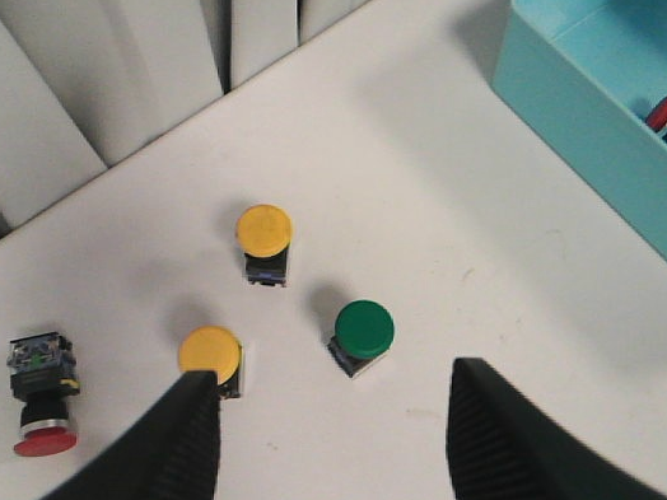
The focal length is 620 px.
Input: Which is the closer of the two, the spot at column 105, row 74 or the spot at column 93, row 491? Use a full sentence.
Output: Out of the spot at column 105, row 74 and the spot at column 93, row 491, closest to the camera is the spot at column 93, row 491.
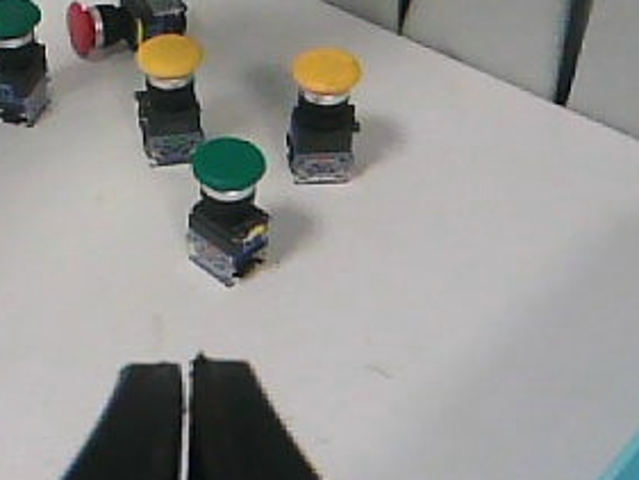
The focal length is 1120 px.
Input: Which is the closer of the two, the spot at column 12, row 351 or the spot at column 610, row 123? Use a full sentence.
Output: Out of the spot at column 12, row 351 and the spot at column 610, row 123, closest to the camera is the spot at column 12, row 351.
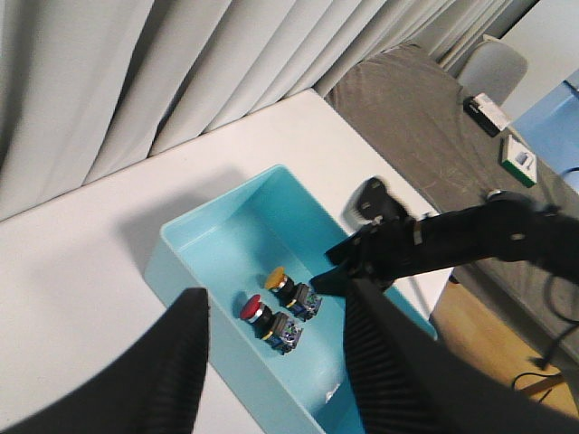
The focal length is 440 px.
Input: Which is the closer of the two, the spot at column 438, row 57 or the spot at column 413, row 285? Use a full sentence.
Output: Out of the spot at column 438, row 57 and the spot at column 413, row 285, closest to the camera is the spot at column 413, row 285.
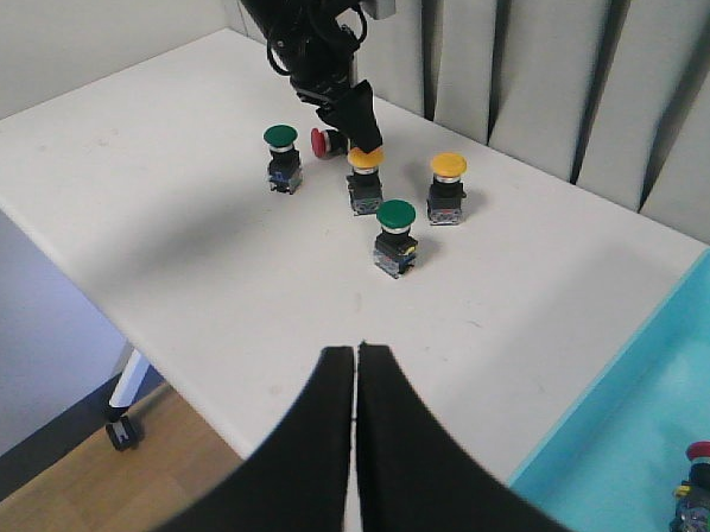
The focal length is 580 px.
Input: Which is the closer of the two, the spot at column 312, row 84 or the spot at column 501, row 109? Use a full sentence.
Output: Out of the spot at column 312, row 84 and the spot at column 501, row 109, closest to the camera is the spot at column 312, row 84.
